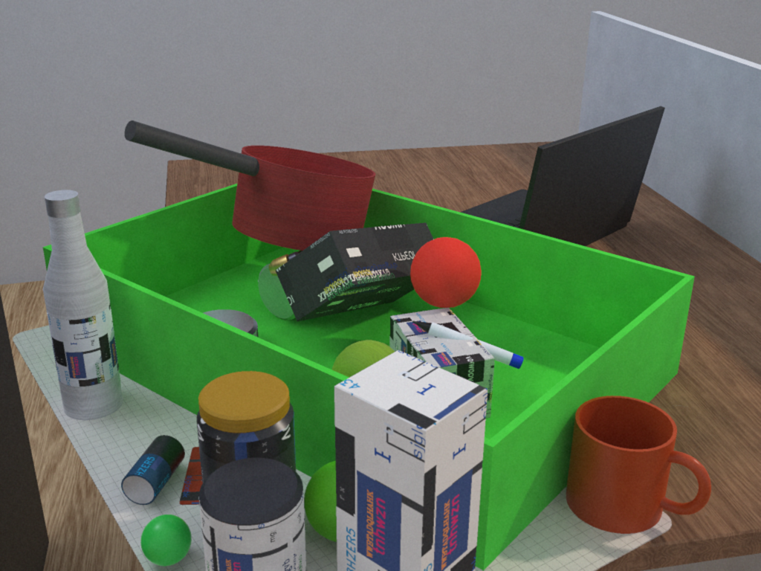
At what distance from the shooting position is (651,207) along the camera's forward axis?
4.877 feet

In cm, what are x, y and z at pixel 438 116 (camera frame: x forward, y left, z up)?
(349.1, -22.9, 67.3)

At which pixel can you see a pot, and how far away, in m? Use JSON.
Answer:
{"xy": [277, 189], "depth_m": 1.030}

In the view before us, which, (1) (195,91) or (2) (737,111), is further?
(1) (195,91)

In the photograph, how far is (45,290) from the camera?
843 millimetres

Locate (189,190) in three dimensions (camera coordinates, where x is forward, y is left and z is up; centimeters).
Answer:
(154.3, 33.5, 16.7)

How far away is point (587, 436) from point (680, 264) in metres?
0.62

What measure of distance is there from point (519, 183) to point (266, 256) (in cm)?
54.7

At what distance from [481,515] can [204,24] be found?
2.75 m

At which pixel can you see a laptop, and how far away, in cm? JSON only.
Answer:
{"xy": [582, 182], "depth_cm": 121.9}

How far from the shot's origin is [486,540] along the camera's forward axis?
2.272 feet

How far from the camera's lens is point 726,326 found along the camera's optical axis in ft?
3.59

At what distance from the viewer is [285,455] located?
68.9 cm

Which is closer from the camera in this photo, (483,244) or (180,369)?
(180,369)

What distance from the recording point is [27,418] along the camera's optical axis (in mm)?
2491

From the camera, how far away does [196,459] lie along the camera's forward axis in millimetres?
833

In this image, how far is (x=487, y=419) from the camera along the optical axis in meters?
0.90

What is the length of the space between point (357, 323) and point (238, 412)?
43.1 cm
